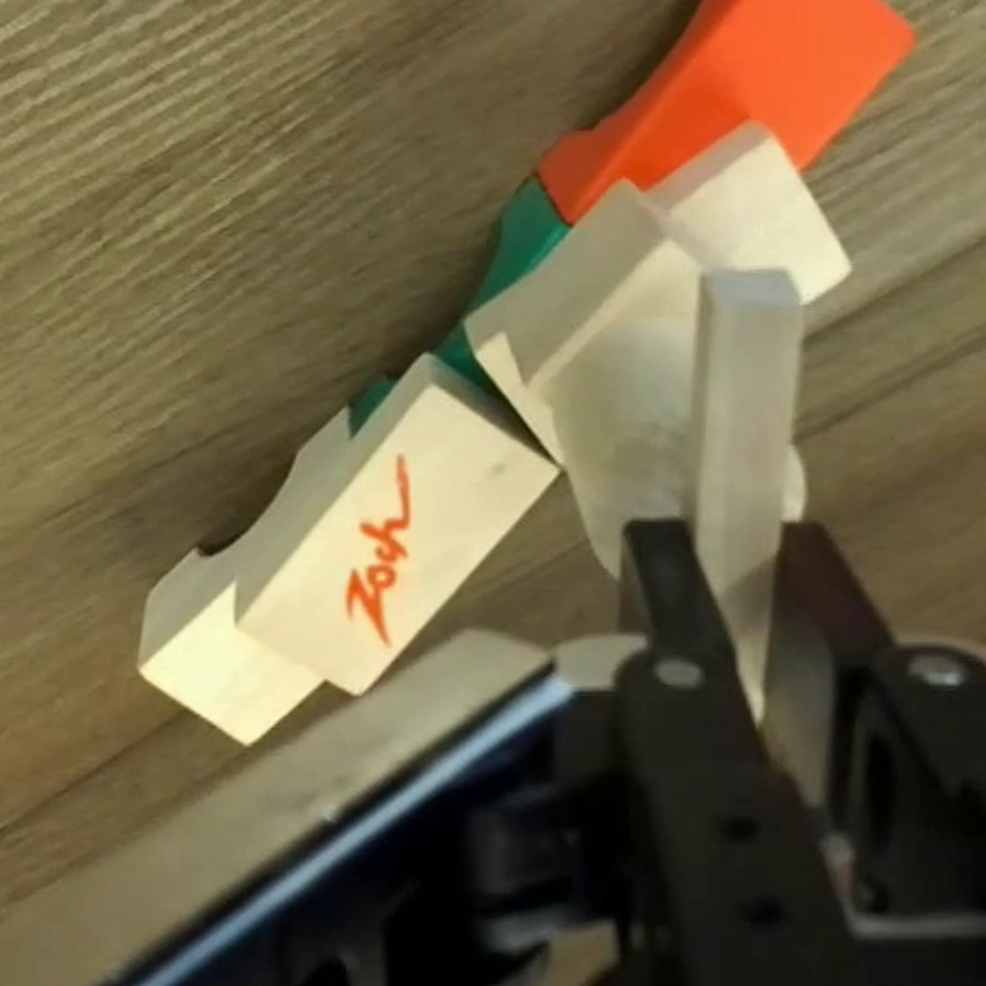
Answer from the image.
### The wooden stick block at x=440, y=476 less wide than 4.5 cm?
yes

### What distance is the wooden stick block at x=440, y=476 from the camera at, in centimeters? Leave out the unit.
23.7

